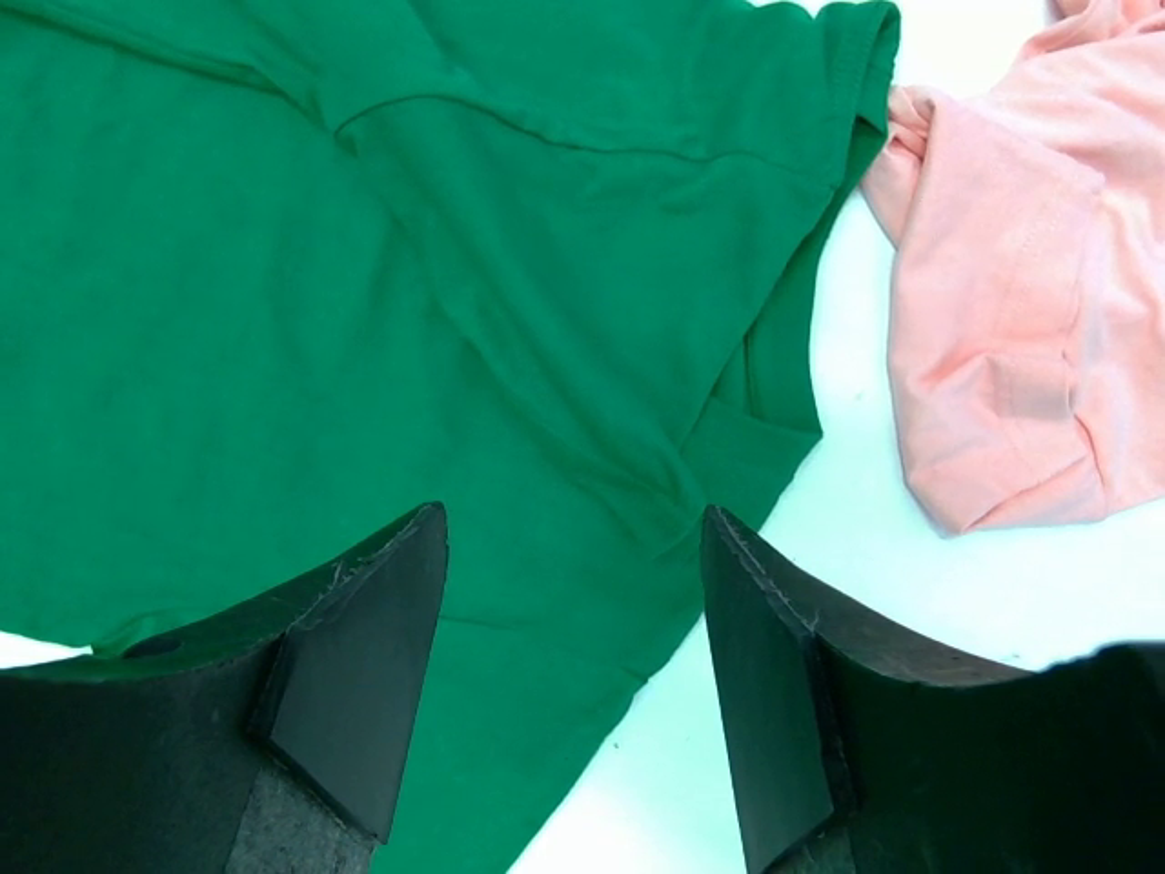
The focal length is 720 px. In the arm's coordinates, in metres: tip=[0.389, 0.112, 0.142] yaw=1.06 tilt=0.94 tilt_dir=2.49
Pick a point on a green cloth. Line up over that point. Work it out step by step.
Green cloth: pixel (350, 263)
Where the gripper would land: (523, 496)
Gap right in the image ≈ -0.065 m
Gap up in the image ≈ 0.086 m
Image right, in the arm's axes = (cos(yaw), sin(yaw)) = (cos(1.06), sin(1.06)) = (0.489, 0.872)
Image up, in the arm's axes = (-sin(yaw), cos(yaw)) = (-0.872, 0.489)
Move = gap right × image right + gap up × image up = -0.065 × (0.489, 0.872) + 0.086 × (-0.872, 0.489) = (-0.107, -0.015) m
Goal = tip + move = (0.389, 0.112) + (-0.107, -0.015) = (0.282, 0.097) m
Length of the move = √((-0.107)² + (-0.015)²) = 0.108 m
Already lined up (within 0.02 m)? 0.108 ≥ 0.02, so no
